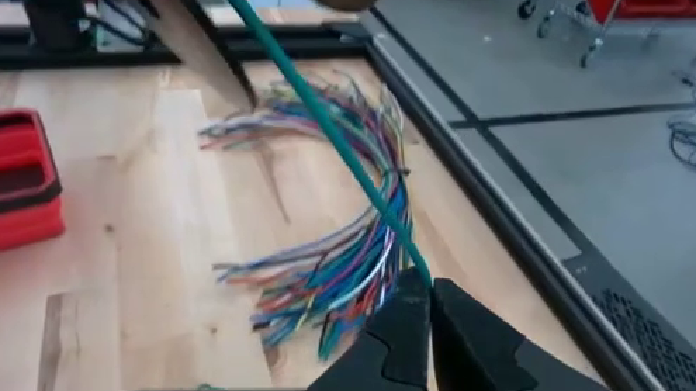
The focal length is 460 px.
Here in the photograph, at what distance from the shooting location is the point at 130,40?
56.3 cm

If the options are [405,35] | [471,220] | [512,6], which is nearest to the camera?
[471,220]

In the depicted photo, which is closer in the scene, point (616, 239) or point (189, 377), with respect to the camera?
point (189, 377)

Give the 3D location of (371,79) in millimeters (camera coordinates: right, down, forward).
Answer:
(33, -154, 614)

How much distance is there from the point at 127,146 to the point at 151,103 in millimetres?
80

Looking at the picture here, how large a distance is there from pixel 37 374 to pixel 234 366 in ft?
0.377

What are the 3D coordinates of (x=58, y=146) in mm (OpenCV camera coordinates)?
(-268, -44, 448)

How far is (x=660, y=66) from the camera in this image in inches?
110.76

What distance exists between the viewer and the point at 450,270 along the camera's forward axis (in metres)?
0.380

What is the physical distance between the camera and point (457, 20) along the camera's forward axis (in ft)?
9.775

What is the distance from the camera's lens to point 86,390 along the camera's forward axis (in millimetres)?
282

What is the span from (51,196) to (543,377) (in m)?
0.365

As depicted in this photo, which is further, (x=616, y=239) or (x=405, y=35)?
(x=405, y=35)

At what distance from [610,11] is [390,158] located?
8.946ft

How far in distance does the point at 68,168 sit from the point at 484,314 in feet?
1.459

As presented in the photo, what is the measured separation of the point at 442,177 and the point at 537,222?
1.243 meters

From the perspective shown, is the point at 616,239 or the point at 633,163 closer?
the point at 616,239

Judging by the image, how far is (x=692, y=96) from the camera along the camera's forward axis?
8.364 feet

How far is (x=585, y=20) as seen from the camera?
2730 millimetres

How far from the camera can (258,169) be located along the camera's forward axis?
1.487 ft

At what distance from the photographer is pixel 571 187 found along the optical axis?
174.8 centimetres

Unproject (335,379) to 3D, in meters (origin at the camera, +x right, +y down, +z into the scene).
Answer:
(-0.002, 0.024, 0.060)

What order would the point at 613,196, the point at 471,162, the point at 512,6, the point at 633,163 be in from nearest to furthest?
the point at 471,162, the point at 613,196, the point at 633,163, the point at 512,6
